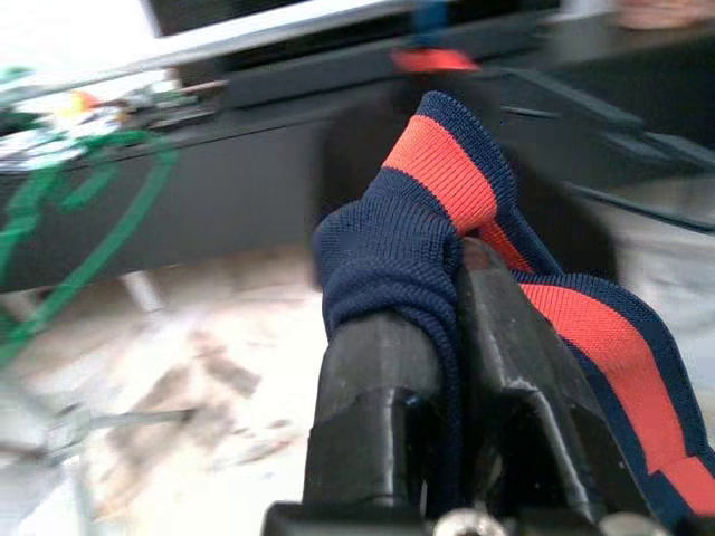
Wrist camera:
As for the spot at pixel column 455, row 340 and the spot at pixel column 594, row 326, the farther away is the spot at pixel column 594, row 326.
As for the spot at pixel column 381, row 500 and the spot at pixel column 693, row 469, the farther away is the spot at pixel column 693, row 469.
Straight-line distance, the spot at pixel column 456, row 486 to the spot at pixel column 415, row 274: 3.2 centimetres.
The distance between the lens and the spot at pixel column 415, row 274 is 6.6 centimetres.
